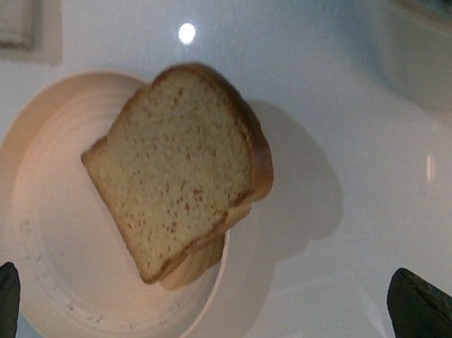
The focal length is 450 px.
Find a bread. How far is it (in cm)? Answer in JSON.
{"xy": [178, 166], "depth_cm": 28.6}
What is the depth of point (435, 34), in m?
0.12
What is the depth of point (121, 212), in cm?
33.0
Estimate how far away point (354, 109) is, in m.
0.29
